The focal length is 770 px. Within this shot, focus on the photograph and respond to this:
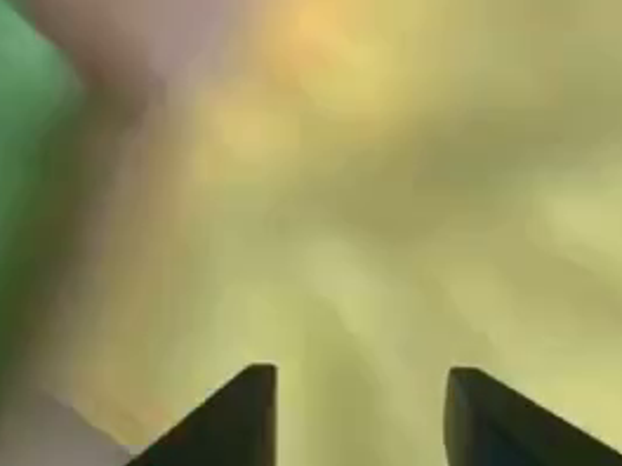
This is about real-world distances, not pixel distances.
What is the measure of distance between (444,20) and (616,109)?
0.040 meters

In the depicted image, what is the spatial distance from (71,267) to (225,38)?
6.6 centimetres

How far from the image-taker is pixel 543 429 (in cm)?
8.4

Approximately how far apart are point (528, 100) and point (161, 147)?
8.4 cm

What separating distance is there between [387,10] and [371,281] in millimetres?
59

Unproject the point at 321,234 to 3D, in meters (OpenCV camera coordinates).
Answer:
(0.002, 0.000, 0.168)

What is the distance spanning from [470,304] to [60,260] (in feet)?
0.325

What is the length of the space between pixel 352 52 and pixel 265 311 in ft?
0.198

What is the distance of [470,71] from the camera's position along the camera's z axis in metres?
0.163

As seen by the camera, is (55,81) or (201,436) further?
(55,81)

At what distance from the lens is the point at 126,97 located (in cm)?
18.6

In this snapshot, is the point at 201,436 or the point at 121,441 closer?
the point at 201,436

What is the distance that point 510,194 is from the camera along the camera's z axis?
0.158 m

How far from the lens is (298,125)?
0.565 ft

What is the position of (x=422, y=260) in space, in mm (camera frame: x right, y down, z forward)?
(23, 6, 161)

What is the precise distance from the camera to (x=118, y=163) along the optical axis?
184 millimetres

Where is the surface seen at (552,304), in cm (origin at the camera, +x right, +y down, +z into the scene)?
(4.8, 1.4, 15.3)

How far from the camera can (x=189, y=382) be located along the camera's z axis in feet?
0.567

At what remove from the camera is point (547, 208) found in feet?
0.509

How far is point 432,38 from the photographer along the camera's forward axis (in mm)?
166
